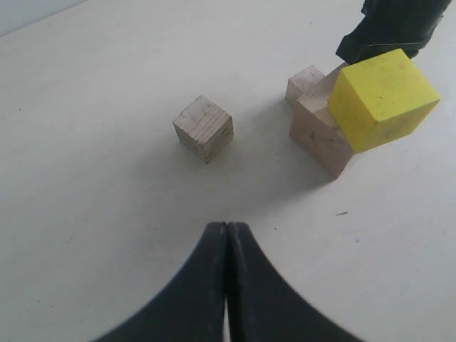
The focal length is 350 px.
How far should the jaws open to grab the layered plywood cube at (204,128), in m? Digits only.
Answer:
0.067
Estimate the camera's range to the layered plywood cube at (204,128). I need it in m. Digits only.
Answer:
0.396
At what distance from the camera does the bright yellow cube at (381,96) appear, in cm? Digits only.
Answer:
28.6
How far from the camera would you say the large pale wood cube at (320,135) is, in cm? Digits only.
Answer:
37.9
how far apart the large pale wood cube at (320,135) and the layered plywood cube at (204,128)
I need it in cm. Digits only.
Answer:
12.9
